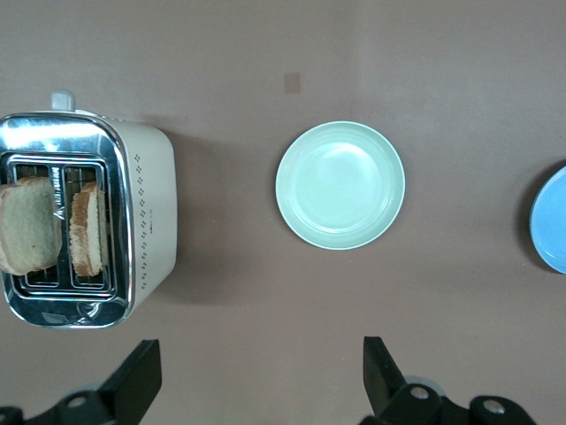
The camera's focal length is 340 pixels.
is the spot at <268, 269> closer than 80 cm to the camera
Yes
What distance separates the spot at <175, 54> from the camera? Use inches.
Around 20.3 in.
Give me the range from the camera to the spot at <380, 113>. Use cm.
Roughly 53.2 cm from the viewpoint.
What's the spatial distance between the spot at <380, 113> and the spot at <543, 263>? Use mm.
~377 mm
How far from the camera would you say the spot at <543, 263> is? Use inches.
Roughly 22.6 in.
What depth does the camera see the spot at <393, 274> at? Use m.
Looks like 0.579 m.
